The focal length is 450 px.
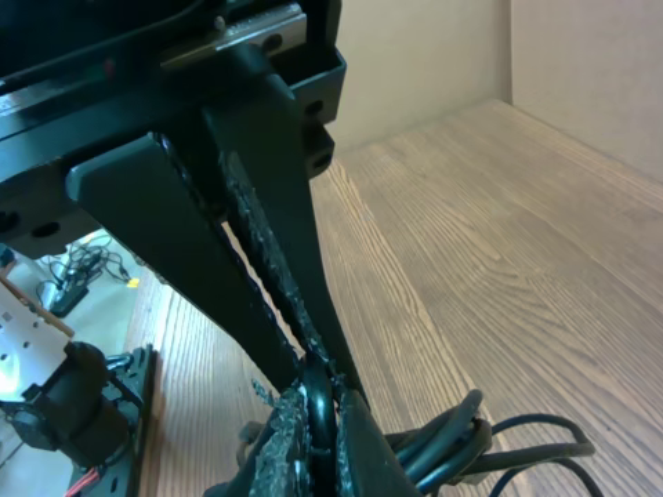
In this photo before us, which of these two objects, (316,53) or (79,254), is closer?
(316,53)

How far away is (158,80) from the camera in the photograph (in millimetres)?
94

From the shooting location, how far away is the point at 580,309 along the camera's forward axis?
491 millimetres

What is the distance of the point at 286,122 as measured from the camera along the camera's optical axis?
9.8cm

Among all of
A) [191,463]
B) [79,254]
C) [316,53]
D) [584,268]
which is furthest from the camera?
[79,254]

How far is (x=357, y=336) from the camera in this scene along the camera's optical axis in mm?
553

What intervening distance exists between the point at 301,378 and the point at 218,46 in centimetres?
7.6

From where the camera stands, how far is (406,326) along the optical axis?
54.3 cm

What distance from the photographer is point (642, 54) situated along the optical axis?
583mm

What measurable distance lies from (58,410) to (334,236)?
0.446 meters

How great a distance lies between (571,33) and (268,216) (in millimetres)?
793

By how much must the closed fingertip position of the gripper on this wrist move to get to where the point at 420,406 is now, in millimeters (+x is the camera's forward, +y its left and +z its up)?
(360, -90, -126)

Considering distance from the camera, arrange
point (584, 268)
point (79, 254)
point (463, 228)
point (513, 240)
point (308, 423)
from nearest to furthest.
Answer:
1. point (308, 423)
2. point (584, 268)
3. point (513, 240)
4. point (463, 228)
5. point (79, 254)

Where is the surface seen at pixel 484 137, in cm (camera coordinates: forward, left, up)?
(85.6, -29.3, 21.3)

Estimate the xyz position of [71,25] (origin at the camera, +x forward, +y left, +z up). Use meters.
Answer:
(0.077, 0.045, 0.039)

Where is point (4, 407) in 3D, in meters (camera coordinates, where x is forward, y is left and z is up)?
(0.405, 0.296, -0.145)

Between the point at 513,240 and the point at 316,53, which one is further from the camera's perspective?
the point at 513,240

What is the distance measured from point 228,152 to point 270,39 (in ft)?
0.110

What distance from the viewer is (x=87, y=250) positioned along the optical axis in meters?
2.717

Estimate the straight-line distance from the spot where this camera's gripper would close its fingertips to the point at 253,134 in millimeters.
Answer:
61

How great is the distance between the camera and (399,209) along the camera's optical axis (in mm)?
744

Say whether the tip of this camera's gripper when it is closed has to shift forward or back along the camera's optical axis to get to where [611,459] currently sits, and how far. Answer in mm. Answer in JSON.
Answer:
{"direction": "forward", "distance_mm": 274}

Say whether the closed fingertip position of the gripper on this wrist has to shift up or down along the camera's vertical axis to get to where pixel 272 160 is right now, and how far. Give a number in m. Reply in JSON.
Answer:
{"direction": "up", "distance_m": 0.053}

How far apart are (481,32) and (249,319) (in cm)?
97.5

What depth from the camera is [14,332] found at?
37.9 cm
